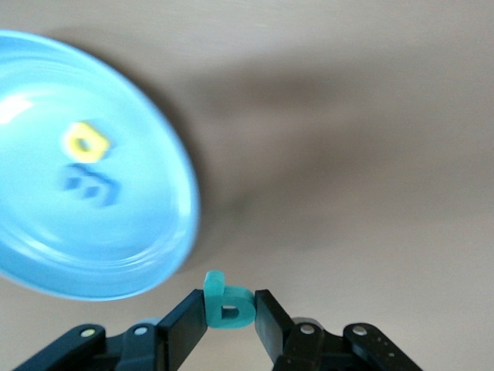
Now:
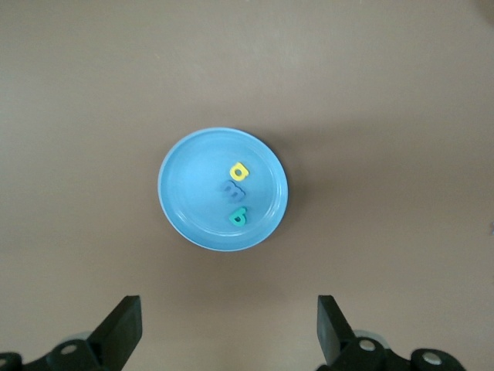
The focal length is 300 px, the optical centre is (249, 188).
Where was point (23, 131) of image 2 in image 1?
out of view
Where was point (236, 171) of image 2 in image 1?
[79, 142]
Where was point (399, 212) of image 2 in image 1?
[453, 207]
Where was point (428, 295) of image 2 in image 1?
out of view
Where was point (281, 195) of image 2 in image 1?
[184, 190]
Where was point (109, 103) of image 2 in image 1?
out of view
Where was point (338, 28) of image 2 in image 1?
out of view
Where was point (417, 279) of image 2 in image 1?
[480, 321]
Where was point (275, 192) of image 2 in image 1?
[175, 184]
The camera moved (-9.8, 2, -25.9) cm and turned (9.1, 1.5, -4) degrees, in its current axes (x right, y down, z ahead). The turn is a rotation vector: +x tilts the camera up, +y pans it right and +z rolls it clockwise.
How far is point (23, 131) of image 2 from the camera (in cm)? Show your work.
Same point in image 1: out of view, so can't triangulate
Depth ≈ 46.8 cm
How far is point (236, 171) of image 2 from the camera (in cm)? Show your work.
Same point in image 1: (79, 142)
Lens distortion: small
With the camera's turn undone = (79, 142) rotated by (-9.1, -1.5, 4) degrees = (73, 178)
Shift in x = 73 − 236 = -163 px
Pixels from centre = 73 − 249 = -176 px
Depth = (focal length × move right − pixels from centre × move ahead) / shift = (300 × (-9.8) − (-176) × (-25.9)) / (-163) = (-2940 − 4558.4) / (-163) = -7498.4 / (-163) = 46.0 cm
